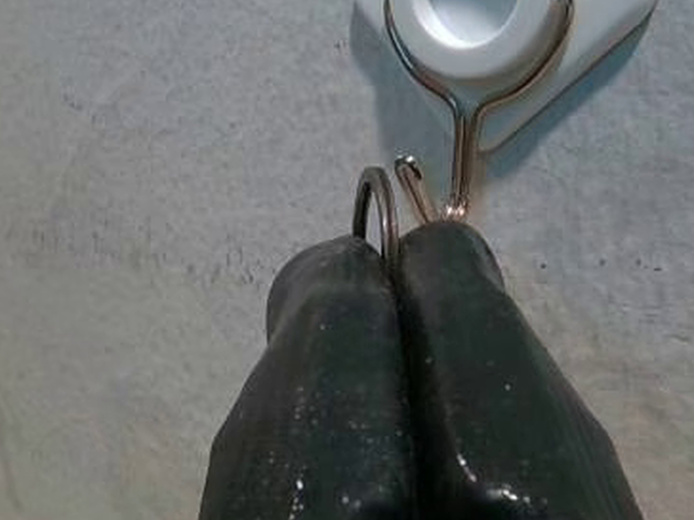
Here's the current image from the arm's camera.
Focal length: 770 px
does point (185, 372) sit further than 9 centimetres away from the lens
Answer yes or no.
yes
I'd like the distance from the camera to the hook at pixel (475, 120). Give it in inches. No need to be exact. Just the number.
5
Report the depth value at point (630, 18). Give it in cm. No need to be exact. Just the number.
10
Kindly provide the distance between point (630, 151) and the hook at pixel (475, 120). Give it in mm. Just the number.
24
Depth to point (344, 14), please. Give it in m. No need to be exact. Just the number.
0.14
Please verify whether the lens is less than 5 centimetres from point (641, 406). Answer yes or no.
no
